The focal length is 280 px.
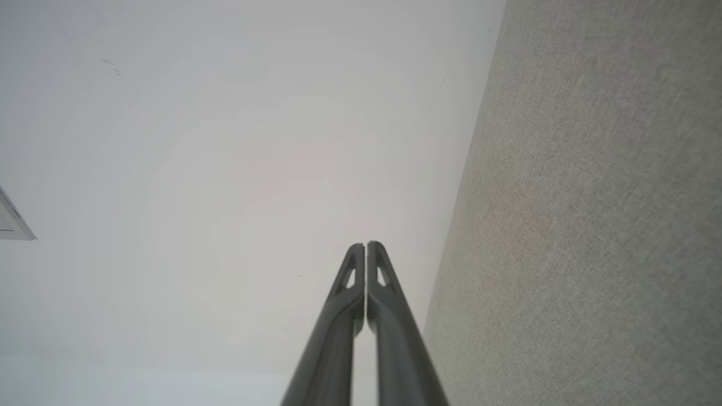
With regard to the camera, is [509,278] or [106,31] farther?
[106,31]

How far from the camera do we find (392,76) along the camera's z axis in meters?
0.47

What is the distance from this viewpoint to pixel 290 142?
0.51 metres

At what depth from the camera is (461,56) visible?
46.0cm

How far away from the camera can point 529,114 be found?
8.95 inches

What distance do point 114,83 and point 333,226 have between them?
45.4cm

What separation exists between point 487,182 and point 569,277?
0.14 metres

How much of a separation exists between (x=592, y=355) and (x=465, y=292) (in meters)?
0.20

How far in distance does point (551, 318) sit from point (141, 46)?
0.63 meters

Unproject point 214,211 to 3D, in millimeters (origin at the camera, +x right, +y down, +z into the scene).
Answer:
(-290, 19, 556)

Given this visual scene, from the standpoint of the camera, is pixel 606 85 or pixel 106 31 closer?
pixel 606 85

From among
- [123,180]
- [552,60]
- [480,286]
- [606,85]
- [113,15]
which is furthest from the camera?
[123,180]

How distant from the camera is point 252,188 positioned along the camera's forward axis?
1.773 ft

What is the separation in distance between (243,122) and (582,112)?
18.81 inches

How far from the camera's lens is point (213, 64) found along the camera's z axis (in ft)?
1.48

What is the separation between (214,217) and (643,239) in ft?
2.00

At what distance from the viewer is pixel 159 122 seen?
0.48 m

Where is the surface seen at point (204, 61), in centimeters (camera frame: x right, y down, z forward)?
(-25.3, -23.1, 44.8)

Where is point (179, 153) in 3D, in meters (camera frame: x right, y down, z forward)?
(-0.332, -0.090, 0.507)

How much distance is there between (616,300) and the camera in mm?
144

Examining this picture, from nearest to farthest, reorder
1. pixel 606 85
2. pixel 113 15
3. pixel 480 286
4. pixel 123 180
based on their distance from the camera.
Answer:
pixel 606 85 < pixel 480 286 < pixel 113 15 < pixel 123 180

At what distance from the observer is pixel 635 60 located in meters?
0.14

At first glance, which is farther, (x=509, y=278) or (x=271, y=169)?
(x=271, y=169)
